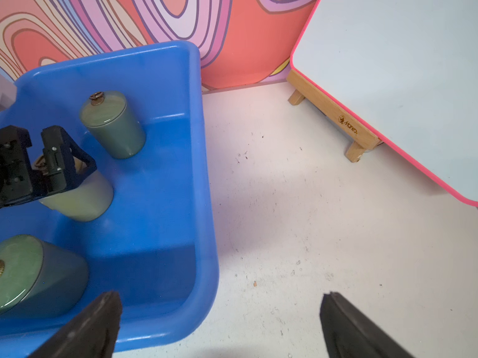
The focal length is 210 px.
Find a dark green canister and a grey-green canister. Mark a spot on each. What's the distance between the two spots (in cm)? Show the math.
Dark green canister: pixel (20, 277), depth ≈ 21.7 cm
Grey-green canister: pixel (113, 125), depth ≈ 34.7 cm
Offset in the image plane ≈ 18.4 cm
Depth offset = 34.7 − 21.7 = 13.0 cm
Distance = √(offset in the image plane² + depth offset²) = √(18.4² + 13.0²) = 22.5 cm
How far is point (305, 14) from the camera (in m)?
0.41
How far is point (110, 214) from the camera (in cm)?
34.8
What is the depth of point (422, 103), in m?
0.26
